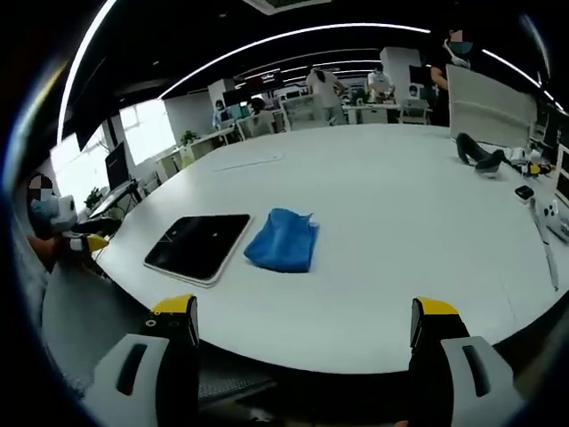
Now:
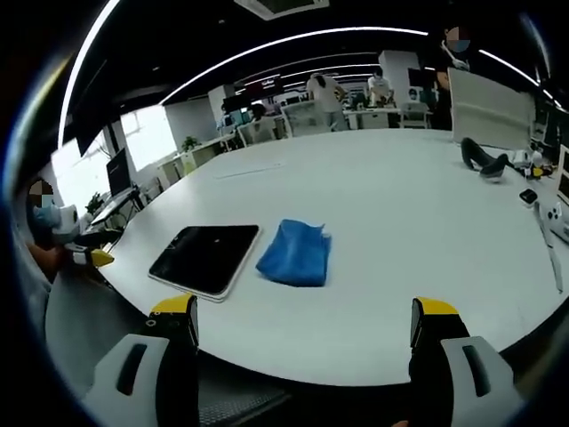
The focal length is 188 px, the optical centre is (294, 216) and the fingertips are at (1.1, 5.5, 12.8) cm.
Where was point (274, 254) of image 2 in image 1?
[262, 242]
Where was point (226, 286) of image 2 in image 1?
[215, 272]
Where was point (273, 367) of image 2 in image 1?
[266, 354]
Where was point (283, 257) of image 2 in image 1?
[270, 244]
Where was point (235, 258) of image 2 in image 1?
[225, 246]
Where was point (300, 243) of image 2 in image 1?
[287, 231]
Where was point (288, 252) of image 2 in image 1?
[275, 239]
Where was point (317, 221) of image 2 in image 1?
[306, 211]
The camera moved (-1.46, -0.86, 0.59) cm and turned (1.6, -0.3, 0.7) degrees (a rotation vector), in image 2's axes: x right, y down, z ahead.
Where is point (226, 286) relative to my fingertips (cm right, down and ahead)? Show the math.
Same point in image 1: (215, 272)
Lens distortion: small
With the camera's turn undone = (215, 272) rotated by (-1.6, 0.3, -0.7) degrees = (216, 279)
Disparity in x = 216 - 226 = -10 px
Pixels from centre = 216 - 294 = -78 px
Depth = (focal length * move right - pixels from centre * move ahead) / disparity = (188 * (-1.46) - (-78) * 0.59) / (-10) = (-274.48 - (-46.02)) / (-10) = -228.46 / (-10) = 22.8 cm
Right of the camera ~ -9.2 cm
Down from the camera ~ 9.5 cm
Offset = (right, down, depth) - fingertips = (-9.2, 9.5, 22.8) - (1.1, 5.5, 12.8) = (-10.3, 4.0, 10.0) cm
Between the fingers? no
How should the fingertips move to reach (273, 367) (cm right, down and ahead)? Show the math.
Same point in image 1: (266, 354)
Lens distortion: too large to triangulate
Estimated depth ~ 13.9 cm
Right of the camera ~ -2.1 cm
Down from the camera ~ 15.0 cm
Offset = (right, down, depth) - fingertips = (-2.1, 15.0, 13.9) - (1.1, 5.5, 12.8) = (-3.2, 9.5, 1.1) cm
Between the fingers? no
